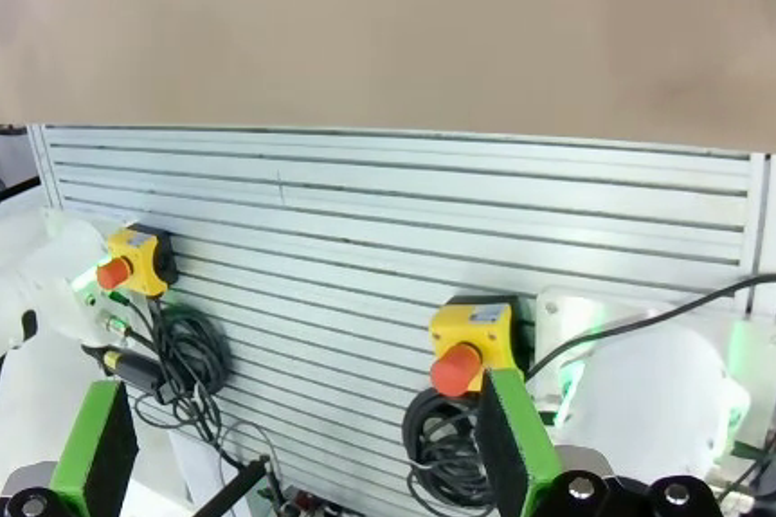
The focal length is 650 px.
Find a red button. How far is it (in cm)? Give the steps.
Pixel: (452, 371)
Endpoints: (437, 389), (476, 351)
Apparent size = √((476 - 437)² + (389 - 351)²) = 54 px
True size ≈ 4.9 cm
Distance = focal length · true size / apparent size = 650 · 4.9 / 54 = 59.0 cm
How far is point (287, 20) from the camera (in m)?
0.466
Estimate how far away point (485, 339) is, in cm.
56.2
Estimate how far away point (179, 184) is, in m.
0.831
